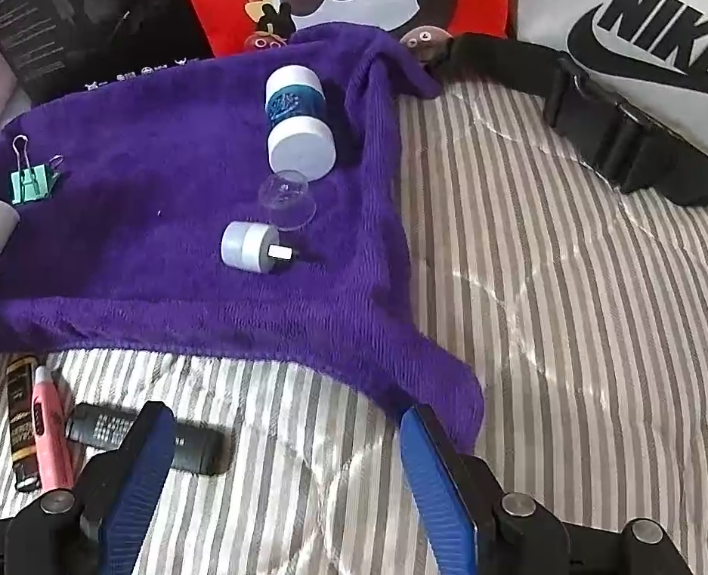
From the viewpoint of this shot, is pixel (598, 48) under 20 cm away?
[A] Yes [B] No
[B]
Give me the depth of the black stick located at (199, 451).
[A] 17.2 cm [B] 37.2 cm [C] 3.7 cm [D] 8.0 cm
[A]
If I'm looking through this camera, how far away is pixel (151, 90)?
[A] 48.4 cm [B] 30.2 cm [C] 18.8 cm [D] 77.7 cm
[B]
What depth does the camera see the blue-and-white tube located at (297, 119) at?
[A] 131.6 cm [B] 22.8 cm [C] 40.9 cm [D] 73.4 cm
[B]
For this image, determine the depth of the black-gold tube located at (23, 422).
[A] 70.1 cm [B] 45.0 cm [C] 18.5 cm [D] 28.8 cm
[C]
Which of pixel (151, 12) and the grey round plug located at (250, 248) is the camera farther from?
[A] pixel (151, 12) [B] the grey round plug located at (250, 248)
[A]
